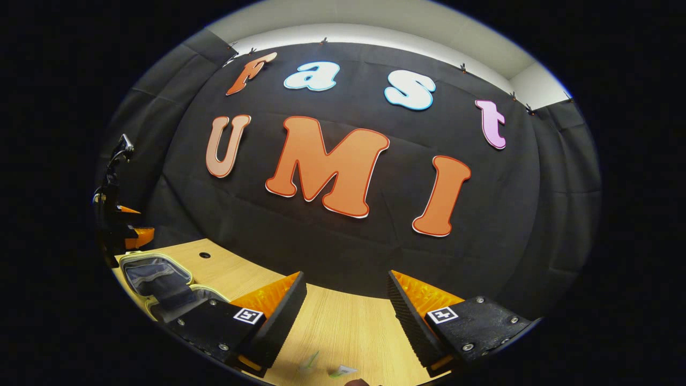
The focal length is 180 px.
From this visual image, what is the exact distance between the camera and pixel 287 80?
0.477m

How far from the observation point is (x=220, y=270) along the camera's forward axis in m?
0.472

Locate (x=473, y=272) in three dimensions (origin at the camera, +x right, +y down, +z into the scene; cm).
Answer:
(54.0, 29.0, 52.6)

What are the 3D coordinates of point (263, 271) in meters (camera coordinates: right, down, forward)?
(-0.298, 0.267, 0.591)

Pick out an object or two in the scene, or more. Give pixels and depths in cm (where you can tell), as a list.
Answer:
- open suitcase [156,273]
- light wooden table [343,321]: 44.8 cm

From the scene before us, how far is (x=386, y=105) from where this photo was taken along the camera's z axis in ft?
1.514

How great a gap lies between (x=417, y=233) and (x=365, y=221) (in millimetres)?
176

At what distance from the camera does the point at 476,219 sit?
492 mm

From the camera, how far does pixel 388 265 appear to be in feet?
1.812

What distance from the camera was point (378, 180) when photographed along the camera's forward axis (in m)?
0.505

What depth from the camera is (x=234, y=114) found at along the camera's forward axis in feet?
1.698

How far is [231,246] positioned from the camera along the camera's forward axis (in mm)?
621

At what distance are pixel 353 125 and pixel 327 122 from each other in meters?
0.083

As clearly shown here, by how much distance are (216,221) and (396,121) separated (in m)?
0.818

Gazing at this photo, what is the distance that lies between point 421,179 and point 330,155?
0.287 metres
